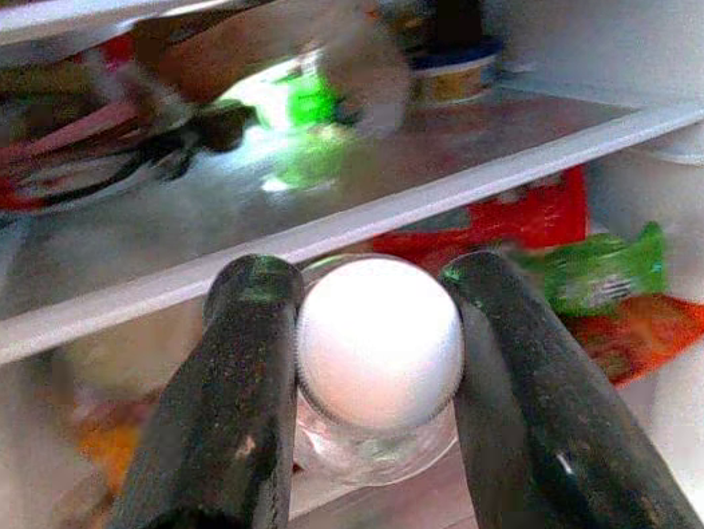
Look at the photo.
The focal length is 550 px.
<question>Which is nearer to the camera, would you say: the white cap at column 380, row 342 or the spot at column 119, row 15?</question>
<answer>The white cap at column 380, row 342, by the look of it.</answer>
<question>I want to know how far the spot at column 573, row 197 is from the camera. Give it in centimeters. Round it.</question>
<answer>About 44 centimeters from the camera.</answer>
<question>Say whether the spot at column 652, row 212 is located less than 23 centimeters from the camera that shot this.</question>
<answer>no</answer>
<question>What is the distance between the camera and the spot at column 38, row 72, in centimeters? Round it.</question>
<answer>It's about 49 centimeters away.</answer>
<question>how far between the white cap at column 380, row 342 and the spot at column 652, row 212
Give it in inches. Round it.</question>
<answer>It's about 19 inches.</answer>
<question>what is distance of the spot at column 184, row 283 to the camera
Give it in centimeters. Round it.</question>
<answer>About 31 centimeters.</answer>
